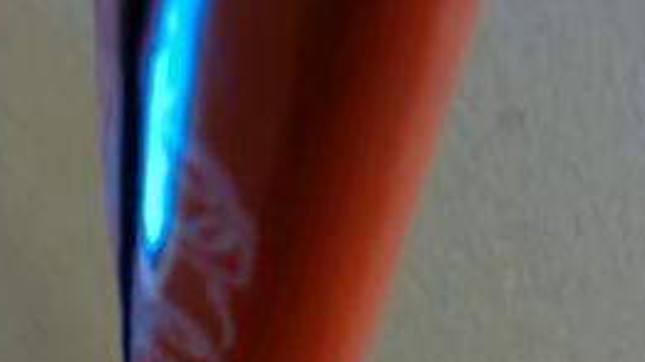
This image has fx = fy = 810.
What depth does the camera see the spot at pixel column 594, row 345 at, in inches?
7.8 inches
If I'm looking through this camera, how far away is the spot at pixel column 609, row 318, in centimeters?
19.4 centimeters
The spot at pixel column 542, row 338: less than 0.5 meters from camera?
yes
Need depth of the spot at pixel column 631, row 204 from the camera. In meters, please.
0.179 meters
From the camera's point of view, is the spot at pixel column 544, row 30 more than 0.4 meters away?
no
